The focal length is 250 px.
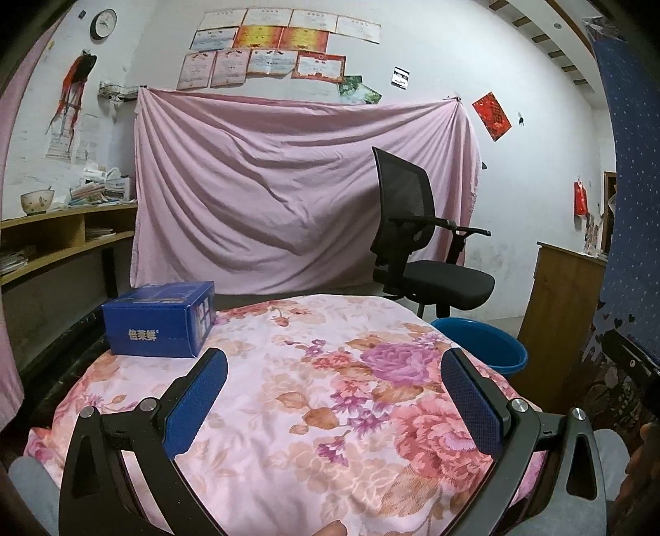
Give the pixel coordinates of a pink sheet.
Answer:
(289,190)

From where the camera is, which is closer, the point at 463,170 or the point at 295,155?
the point at 295,155

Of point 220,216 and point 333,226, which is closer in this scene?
point 220,216

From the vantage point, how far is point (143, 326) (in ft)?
0.86

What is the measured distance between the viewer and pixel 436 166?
1.32m

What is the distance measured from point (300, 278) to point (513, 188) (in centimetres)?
174.1

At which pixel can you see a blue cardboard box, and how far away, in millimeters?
(159, 320), 268 millimeters

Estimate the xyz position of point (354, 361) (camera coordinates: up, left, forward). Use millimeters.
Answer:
(-113, -32, 329)

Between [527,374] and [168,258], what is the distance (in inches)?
69.01

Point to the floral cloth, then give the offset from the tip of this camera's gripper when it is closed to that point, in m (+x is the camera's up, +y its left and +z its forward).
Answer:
[322,404], offset (-0.099, 0.009, 0.115)

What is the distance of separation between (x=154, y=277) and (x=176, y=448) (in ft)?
4.29

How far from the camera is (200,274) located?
1.14m

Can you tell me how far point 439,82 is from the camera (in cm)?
118.8

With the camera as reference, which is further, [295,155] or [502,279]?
[502,279]

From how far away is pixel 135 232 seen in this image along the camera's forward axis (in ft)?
3.07

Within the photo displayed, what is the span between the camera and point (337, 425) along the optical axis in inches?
8.54

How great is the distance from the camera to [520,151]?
4.734ft

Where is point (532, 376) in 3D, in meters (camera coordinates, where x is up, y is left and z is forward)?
(-0.412, -0.846, 0.755)

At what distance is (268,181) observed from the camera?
1146 mm

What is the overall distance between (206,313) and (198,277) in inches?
34.89
